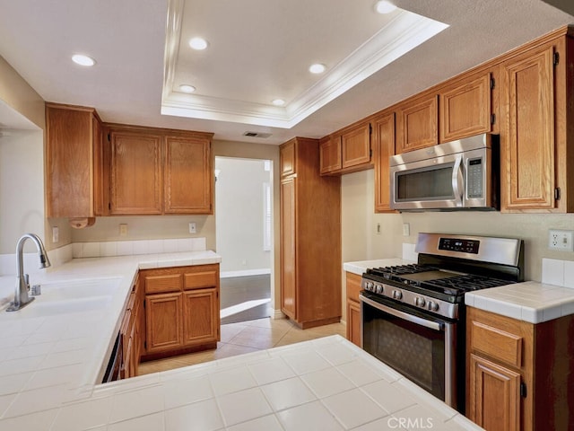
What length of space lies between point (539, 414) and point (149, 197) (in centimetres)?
326

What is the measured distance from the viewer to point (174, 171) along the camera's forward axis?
3.19 meters

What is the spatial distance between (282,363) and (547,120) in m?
1.74

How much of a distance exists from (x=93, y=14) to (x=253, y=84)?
1.29 m

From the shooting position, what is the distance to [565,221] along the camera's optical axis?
171 cm

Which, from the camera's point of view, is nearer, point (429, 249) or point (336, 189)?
point (429, 249)

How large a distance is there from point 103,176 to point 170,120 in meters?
0.83

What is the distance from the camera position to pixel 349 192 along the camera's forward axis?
3570 millimetres

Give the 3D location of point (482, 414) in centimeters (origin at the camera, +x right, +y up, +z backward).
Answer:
(99, -101, -156)

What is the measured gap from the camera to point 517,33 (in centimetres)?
152

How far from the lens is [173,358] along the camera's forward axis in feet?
9.38

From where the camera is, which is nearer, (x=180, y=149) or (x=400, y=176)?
(x=400, y=176)

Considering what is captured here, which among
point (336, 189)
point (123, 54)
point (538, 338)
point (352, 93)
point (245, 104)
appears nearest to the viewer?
point (538, 338)

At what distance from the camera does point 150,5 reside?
4.23ft

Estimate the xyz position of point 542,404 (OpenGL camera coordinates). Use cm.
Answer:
(118, -87, -142)

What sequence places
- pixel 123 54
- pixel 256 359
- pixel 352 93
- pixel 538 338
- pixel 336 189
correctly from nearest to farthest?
pixel 256 359 → pixel 538 338 → pixel 123 54 → pixel 352 93 → pixel 336 189

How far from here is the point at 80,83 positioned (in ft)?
6.80

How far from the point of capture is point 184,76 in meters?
2.32

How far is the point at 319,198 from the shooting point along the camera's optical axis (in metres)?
3.60

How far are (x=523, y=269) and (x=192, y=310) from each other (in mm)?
2617

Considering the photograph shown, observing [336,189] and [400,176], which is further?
[336,189]

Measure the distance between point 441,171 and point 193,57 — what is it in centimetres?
182

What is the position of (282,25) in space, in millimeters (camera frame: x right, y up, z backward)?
(-27, 1056, -1710)
